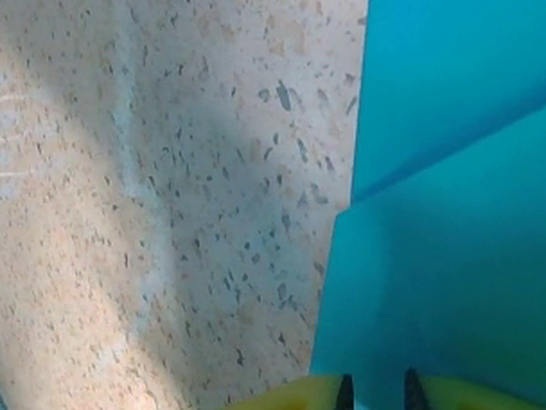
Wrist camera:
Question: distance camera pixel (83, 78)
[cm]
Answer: It's about 19.6 cm away.

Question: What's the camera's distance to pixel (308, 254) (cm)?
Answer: I'd estimate 11.9 cm.

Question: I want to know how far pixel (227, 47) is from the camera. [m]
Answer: The camera is 0.126 m from pixel (227, 47).

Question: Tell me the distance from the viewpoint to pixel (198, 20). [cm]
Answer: That's 13.3 cm.

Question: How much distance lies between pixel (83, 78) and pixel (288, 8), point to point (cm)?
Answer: approx 10.3 cm

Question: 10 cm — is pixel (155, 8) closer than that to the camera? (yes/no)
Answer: no

